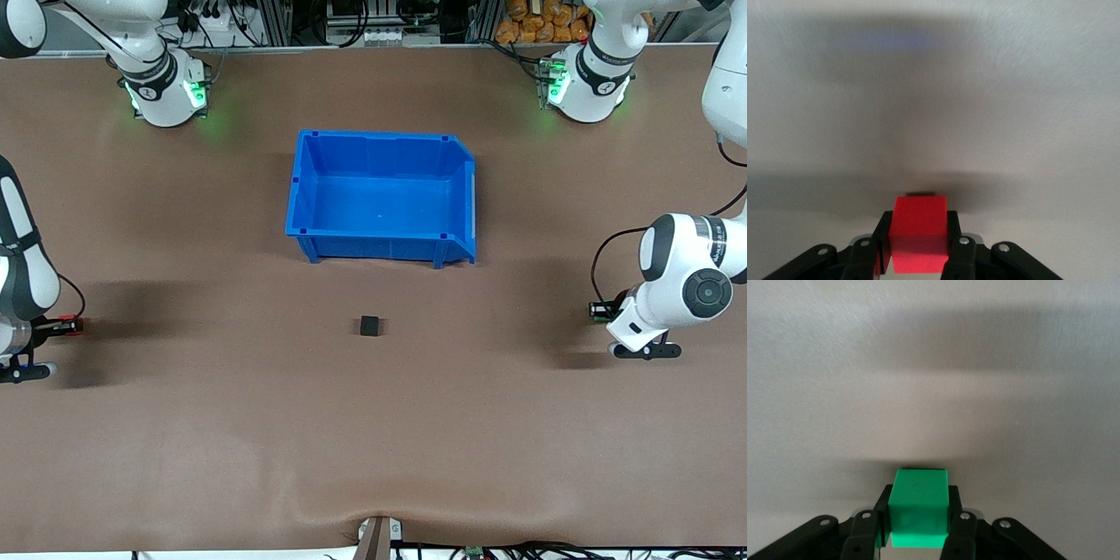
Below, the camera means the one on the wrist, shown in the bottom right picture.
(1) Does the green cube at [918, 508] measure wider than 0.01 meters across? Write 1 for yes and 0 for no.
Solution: 1
